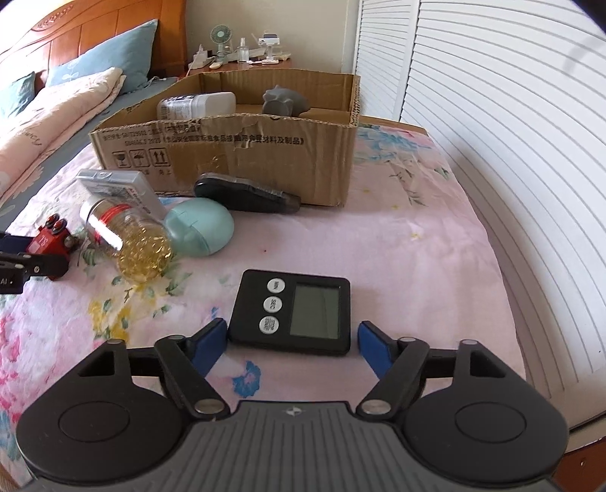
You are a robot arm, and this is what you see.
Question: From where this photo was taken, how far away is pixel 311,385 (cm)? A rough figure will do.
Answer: About 14 centimetres.

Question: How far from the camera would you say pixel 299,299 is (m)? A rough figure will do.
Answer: About 0.16 metres.

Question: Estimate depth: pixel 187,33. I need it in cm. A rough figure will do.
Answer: About 100 centimetres.

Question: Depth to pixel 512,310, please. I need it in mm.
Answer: About 308 millimetres.

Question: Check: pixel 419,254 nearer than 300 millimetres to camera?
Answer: Yep.

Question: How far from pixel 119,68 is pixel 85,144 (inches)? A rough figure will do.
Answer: About 22 inches.

